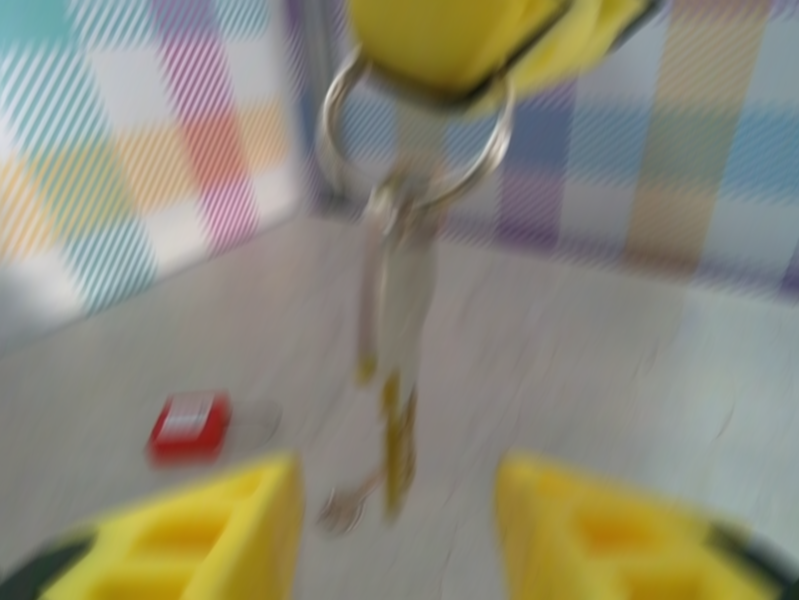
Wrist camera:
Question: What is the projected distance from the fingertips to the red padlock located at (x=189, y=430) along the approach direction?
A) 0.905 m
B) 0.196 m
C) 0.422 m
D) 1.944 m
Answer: B) 0.196 m

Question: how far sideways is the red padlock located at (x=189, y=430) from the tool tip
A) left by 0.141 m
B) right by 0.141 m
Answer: A) left by 0.141 m

